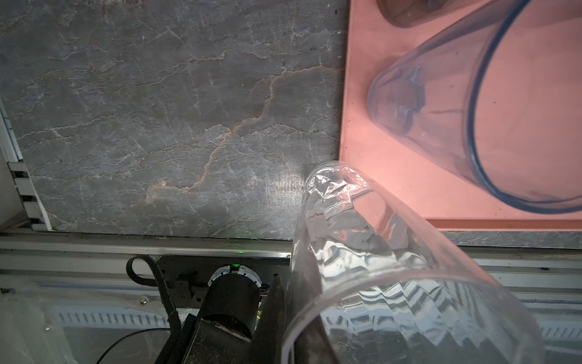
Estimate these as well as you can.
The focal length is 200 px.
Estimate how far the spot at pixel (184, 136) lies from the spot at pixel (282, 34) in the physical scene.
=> 136 millimeters
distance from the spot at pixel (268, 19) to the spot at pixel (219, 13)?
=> 44 millimeters
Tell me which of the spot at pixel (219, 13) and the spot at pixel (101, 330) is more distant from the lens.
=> The spot at pixel (101, 330)
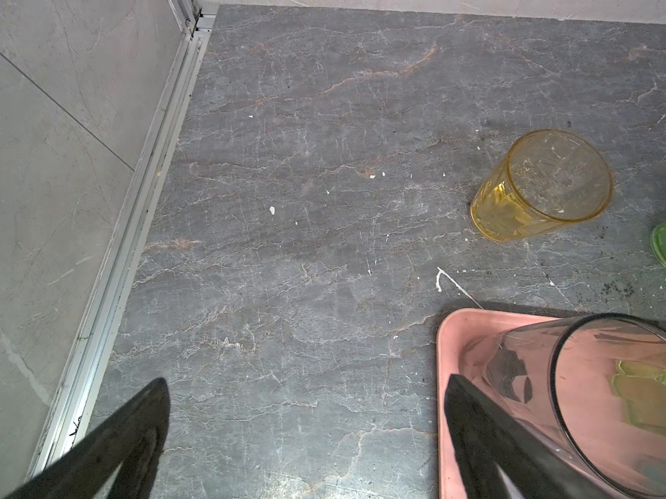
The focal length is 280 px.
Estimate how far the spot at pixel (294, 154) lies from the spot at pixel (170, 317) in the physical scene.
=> 235 millimeters
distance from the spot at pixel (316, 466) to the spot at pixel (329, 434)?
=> 28 millimeters
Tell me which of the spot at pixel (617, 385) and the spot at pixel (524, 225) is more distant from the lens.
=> The spot at pixel (524, 225)
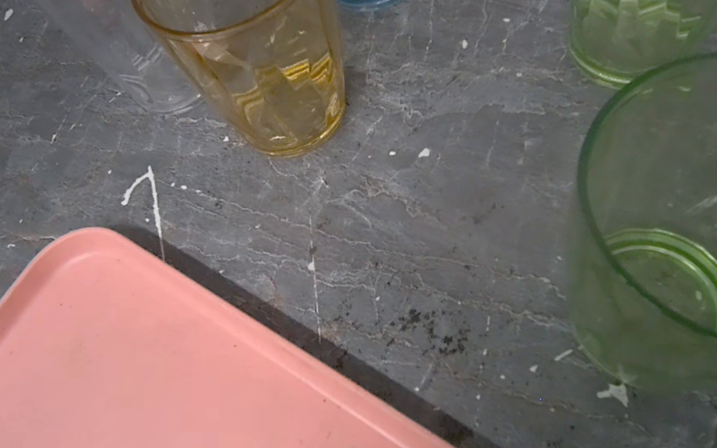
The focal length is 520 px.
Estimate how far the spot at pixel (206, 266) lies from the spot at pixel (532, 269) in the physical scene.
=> 155 millimeters
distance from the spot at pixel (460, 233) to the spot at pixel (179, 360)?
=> 140 millimeters
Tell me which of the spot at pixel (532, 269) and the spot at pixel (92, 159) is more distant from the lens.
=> The spot at pixel (92, 159)
